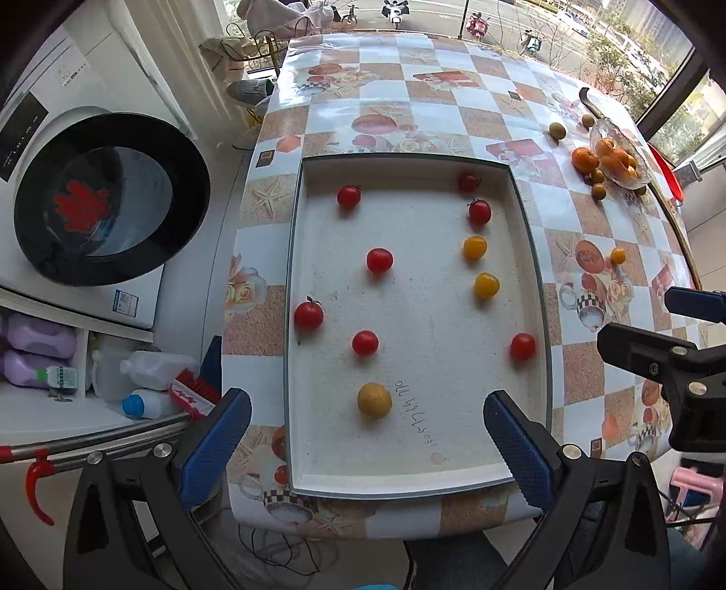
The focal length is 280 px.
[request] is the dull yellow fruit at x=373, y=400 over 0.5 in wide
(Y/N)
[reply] Y
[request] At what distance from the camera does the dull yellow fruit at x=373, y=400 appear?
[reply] 195 mm
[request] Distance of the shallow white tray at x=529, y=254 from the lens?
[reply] 218 mm
